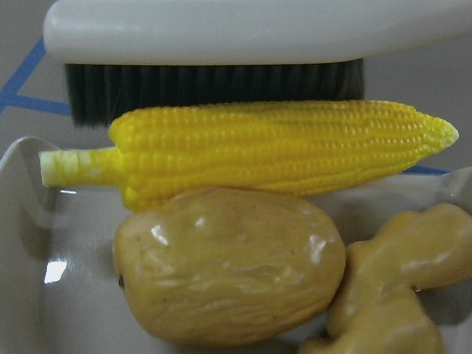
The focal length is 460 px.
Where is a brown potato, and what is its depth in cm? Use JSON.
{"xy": [224, 267], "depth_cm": 16.2}
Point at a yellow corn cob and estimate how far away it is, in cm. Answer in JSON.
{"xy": [296, 148], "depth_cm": 18.6}
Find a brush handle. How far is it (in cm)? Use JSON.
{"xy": [272, 28], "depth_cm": 15.9}
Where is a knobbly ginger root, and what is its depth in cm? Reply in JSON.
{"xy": [383, 339], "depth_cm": 17.7}
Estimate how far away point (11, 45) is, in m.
0.313
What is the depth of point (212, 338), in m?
0.166
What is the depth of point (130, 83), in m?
0.192
